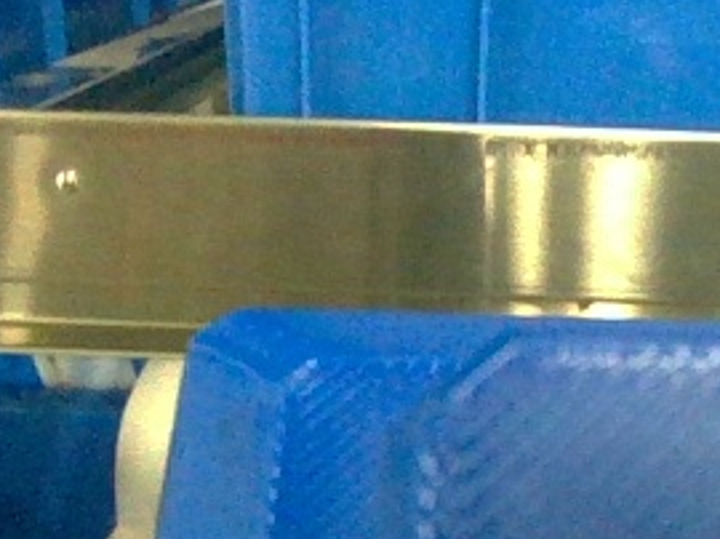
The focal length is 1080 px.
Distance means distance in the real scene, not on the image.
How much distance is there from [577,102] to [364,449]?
0.340 m

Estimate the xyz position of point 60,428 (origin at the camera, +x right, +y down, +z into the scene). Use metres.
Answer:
(-0.282, 0.152, 1.038)

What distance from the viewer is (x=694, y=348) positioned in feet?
0.244

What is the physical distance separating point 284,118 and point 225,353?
12.28 inches

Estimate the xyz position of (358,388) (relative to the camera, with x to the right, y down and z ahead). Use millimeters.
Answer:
(0, 9, 78)

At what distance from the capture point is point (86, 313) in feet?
1.378

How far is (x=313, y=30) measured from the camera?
0.395 meters

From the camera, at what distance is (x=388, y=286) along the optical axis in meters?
0.402

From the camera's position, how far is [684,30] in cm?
38.5

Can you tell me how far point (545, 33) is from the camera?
38.9 cm

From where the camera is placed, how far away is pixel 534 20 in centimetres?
38.7

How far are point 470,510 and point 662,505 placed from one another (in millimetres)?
12

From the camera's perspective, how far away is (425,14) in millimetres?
390

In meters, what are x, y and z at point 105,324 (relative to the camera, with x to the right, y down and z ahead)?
(-0.097, 0.022, 0.422)

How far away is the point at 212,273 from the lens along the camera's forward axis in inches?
16.03

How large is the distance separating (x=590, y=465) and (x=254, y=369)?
0.085 feet

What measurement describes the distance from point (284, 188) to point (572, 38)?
0.382 ft
